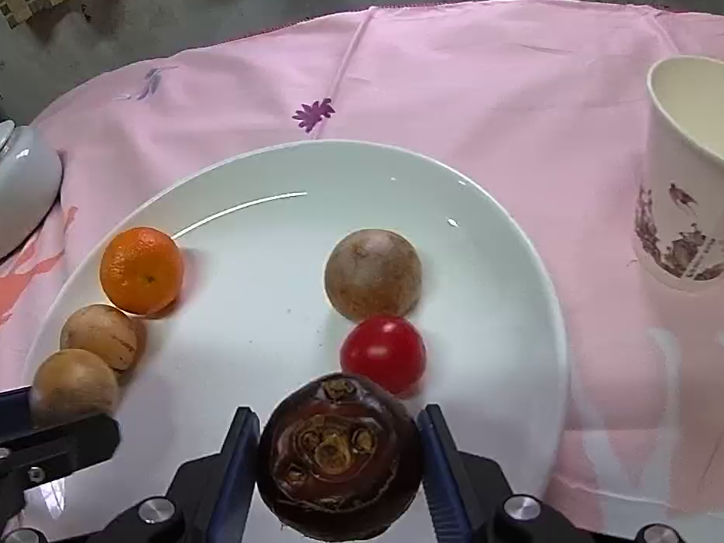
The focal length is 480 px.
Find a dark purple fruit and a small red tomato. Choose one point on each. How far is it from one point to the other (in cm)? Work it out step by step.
Dark purple fruit: at (341, 458), depth ≈ 10.3 cm
Small red tomato: at (384, 347), depth ≈ 17.0 cm
Difference in the image plane ≈ 2.4 cm
Depth difference = 17.0 − 10.3 = 6.7 cm
Straight-line distance = √(difference in the image plane² + depth difference²) = √(2.4² + 6.7²) = 7.1 cm
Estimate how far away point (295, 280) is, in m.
0.234
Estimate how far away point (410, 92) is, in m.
0.293
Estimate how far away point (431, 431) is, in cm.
10.7
